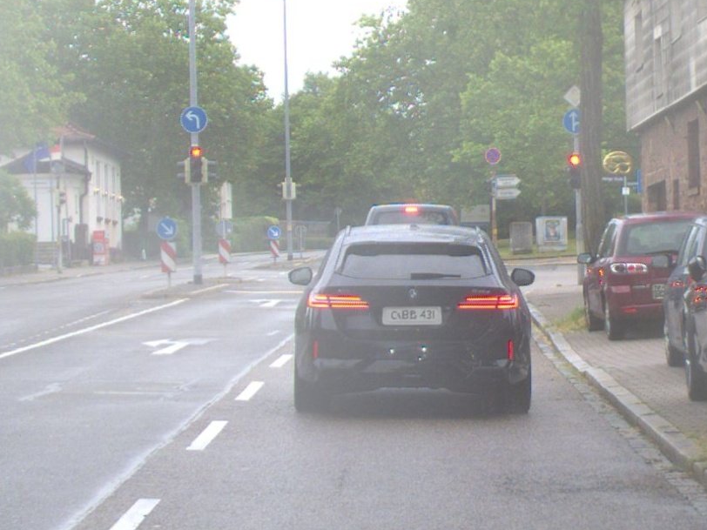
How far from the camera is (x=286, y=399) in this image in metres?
24.6

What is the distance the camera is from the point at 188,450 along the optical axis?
19456mm

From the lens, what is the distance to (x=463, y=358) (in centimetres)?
2281

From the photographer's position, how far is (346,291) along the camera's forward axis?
75.4 ft

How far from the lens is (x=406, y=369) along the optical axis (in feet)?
74.6

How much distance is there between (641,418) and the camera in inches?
885

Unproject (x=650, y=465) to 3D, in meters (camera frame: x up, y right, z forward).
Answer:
(-1.23, 1.83, 18.34)

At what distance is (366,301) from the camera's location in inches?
901

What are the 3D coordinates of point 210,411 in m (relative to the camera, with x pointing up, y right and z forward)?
(-1.13, -1.11, 23.23)

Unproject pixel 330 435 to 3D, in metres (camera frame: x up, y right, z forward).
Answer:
(-1.16, -0.16, 20.52)

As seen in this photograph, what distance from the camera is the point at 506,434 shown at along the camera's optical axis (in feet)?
67.7

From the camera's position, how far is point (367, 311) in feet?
74.9
